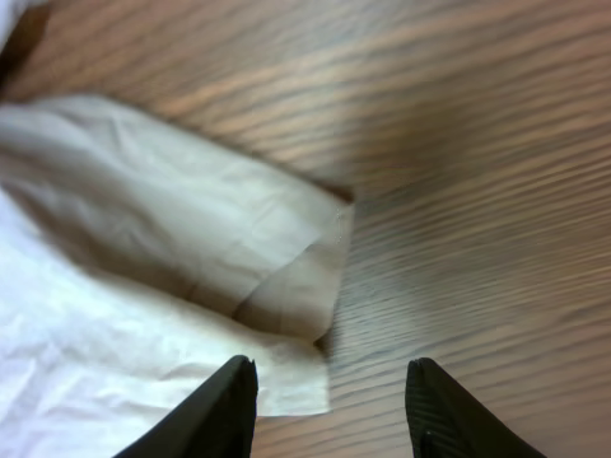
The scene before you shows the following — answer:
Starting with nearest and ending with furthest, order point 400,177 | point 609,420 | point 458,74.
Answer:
point 458,74 → point 400,177 → point 609,420

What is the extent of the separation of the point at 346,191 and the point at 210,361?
11.4 cm

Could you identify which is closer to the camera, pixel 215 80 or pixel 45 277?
pixel 215 80

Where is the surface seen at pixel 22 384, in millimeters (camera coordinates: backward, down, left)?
(-270, 98, 178)

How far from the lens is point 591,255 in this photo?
19.6 cm

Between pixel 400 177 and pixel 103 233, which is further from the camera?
pixel 103 233

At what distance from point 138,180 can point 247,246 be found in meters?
0.07

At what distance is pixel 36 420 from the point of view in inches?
10.84

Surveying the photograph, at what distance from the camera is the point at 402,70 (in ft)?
0.59

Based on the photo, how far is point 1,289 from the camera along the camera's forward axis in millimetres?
250

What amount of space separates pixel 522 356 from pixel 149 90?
240mm

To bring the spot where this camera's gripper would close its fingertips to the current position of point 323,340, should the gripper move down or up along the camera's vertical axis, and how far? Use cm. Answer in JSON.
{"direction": "down", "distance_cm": 3.0}

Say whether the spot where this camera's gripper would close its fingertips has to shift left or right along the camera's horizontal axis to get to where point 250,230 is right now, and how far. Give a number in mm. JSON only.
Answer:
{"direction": "left", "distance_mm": 34}

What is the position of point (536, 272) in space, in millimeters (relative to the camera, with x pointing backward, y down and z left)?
(-204, 23, -119)

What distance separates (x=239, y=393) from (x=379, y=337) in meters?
0.16

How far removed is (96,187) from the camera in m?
0.22

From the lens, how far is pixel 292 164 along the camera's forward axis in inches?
8.01

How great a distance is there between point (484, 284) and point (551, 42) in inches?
4.60

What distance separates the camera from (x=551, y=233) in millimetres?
196

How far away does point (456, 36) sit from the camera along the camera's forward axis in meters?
0.17

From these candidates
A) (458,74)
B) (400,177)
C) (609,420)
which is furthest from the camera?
(609,420)

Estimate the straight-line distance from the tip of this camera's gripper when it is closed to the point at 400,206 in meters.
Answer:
0.12

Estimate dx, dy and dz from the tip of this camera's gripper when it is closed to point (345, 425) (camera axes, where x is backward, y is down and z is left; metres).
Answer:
(-0.163, 0.089, -0.020)

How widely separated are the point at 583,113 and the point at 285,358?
18.3 centimetres

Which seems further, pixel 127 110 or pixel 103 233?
pixel 103 233

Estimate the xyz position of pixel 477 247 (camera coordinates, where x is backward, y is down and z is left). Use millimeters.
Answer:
(-204, 9, -88)

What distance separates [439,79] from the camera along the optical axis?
0.18 meters
